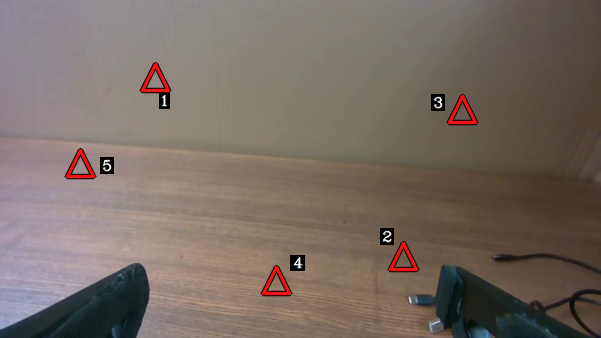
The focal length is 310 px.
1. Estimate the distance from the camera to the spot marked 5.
57.6 cm
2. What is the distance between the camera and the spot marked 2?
37.7 cm
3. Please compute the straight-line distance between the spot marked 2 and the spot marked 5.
59.3 cm
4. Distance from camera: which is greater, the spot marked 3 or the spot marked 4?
The spot marked 3
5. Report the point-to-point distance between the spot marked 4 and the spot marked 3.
47.3 cm
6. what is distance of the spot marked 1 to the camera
59.9 cm
